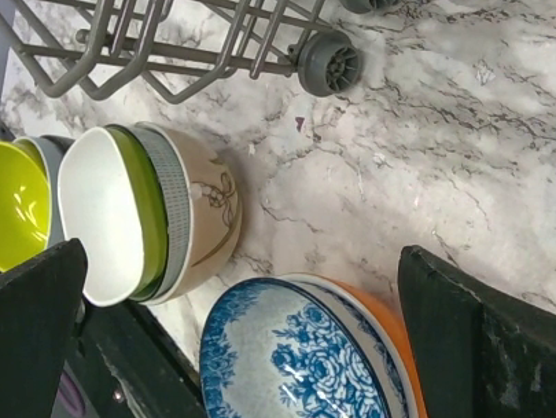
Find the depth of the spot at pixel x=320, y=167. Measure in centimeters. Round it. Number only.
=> 32
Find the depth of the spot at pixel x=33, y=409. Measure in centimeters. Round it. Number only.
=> 12
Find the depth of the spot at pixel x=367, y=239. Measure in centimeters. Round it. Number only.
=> 30
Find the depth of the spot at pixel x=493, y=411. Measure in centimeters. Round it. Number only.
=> 9
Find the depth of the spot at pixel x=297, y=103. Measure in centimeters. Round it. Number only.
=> 33
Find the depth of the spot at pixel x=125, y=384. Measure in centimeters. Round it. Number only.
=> 49
